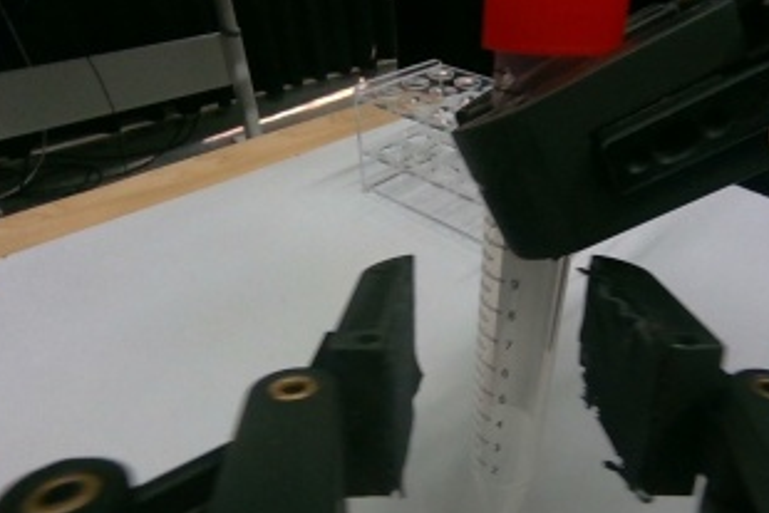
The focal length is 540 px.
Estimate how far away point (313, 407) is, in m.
0.068
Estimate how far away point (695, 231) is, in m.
0.346
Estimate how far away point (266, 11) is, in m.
2.025
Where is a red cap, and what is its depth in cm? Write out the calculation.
Position in the image: (544, 18)
Endpoints: (484, 19), (623, 19)
Span in pixels = 623 - 484 = 139 px
Actual span ≈ 1.9 cm
Distance from the camera = focal length * actual span / span in pixels = 540 * 1.9 / 139 = 7.4 cm
